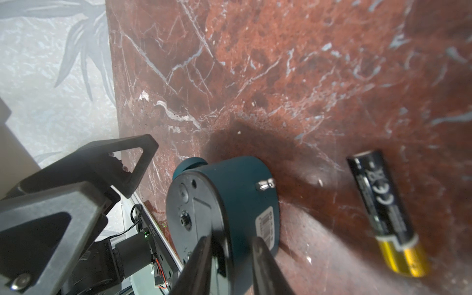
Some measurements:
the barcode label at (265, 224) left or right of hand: Right.
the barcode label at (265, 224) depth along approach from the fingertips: 0.012 m.
